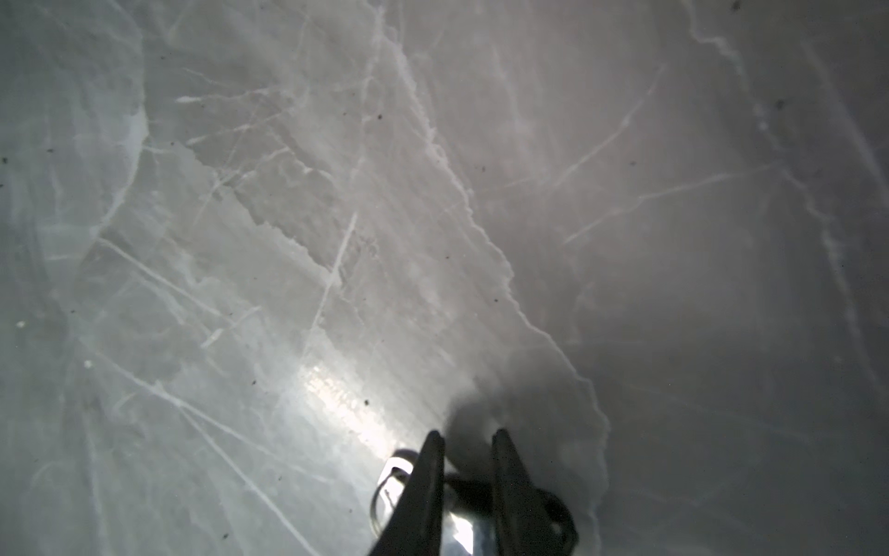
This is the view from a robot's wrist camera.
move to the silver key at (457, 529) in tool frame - Left: 0.2cm, down: 2.2cm, back: 1.0cm
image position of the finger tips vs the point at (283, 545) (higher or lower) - Higher
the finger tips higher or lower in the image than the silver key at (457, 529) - Higher
